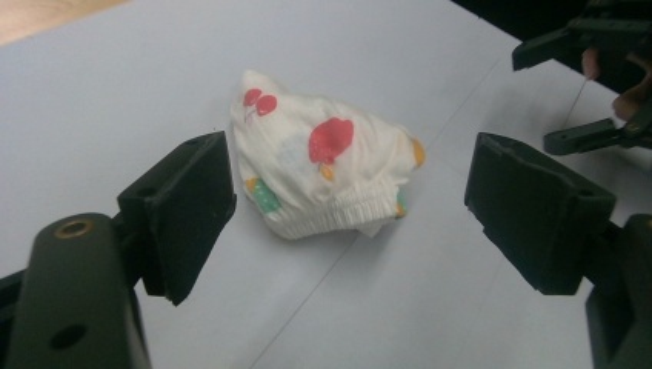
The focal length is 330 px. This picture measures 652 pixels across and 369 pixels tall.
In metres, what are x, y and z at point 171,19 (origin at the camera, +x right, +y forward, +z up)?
(-0.144, 0.309, 0.154)

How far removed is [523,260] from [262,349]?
148 mm

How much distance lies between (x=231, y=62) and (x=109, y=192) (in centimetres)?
15.0

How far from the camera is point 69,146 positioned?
0.22 metres

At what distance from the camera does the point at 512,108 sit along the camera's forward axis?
33.7cm

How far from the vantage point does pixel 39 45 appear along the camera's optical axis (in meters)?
0.27

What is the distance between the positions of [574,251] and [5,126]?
314mm

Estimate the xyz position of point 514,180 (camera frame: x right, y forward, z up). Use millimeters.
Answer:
(49, 86, 1)

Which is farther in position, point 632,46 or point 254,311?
point 632,46

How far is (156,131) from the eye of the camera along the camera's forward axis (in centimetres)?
24.3

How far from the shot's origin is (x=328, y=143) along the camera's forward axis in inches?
7.83

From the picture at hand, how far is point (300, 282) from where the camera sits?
0.20 metres

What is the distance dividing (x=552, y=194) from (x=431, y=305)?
16.0 cm

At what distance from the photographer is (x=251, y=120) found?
0.720ft

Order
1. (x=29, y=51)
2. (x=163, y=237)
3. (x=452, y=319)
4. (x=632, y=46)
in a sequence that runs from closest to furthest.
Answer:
1. (x=163, y=237)
2. (x=452, y=319)
3. (x=632, y=46)
4. (x=29, y=51)

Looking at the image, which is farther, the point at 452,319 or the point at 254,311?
the point at 452,319

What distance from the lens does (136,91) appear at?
10.16 inches
